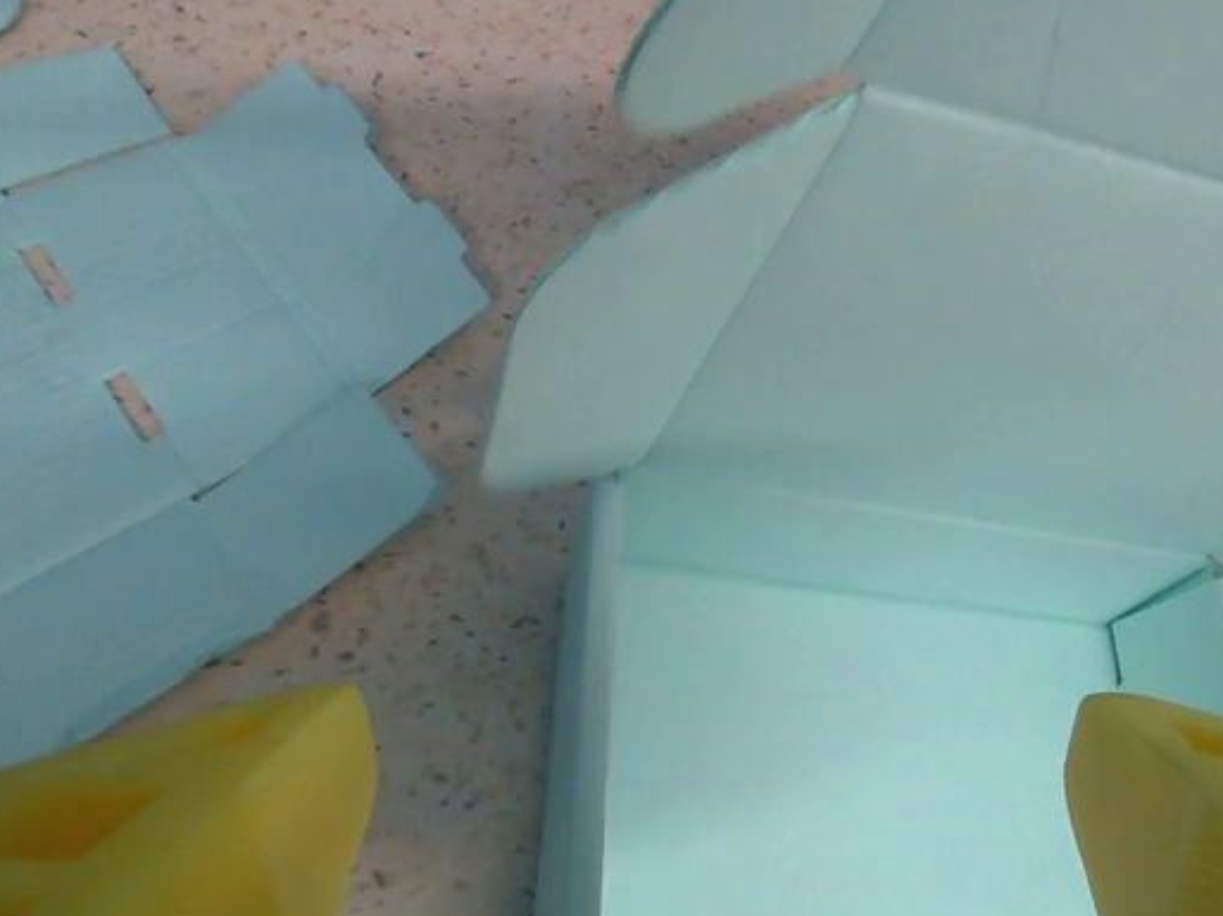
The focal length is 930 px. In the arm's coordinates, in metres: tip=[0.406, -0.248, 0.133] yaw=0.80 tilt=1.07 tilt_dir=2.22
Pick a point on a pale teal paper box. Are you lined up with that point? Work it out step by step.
Pale teal paper box: pixel (1079, 317)
Going straight down, the gripper lands at: (606, 833)
Offset right in the picture: about 0.058 m
Offset up in the picture: about 0.069 m
Picture right, in the arm's axes = (cos(yaw), sin(yaw)) = (cos(0.80), sin(0.80)) = (0.697, 0.717)
Picture up, in the arm's axes = (-sin(yaw), cos(yaw)) = (-0.717, 0.697)
Move = offset right * picture right + offset up * picture up = 0.058 * (0.697, 0.717) + 0.069 * (-0.717, 0.697) = (-0.009, 0.090) m
Goal = tip + move = (0.406, -0.248) + (-0.009, 0.090) = (0.397, -0.158) m
Length of the move = sqrt((-0.009)^2 + 0.090^2) = 0.090 m
Lined up (within 0.02 m)? 0.090 >= 0.02, so no
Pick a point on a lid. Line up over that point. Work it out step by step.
Lid: pixel (1112, 279)
Going straight down, the gripper lands at: (606, 833)
Offset right in the picture: about 0.058 m
Offset up in the picture: about 0.069 m
Picture right, in the arm's axes = (cos(yaw), sin(yaw)) = (cos(0.80), sin(0.80)) = (0.697, 0.717)
Picture up, in the arm's axes = (-sin(yaw), cos(yaw)) = (-0.717, 0.697)
Move = offset right * picture right + offset up * picture up = 0.058 * (0.697, 0.717) + 0.069 * (-0.717, 0.697) = (-0.009, 0.090) m
Goal = tip + move = (0.406, -0.248) + (-0.009, 0.090) = (0.397, -0.158) m
Length of the move = sqrt((-0.009)^2 + 0.090^2) = 0.090 m
Lined up before the move (within 0.02 m)? 0.090 >= 0.02, so no
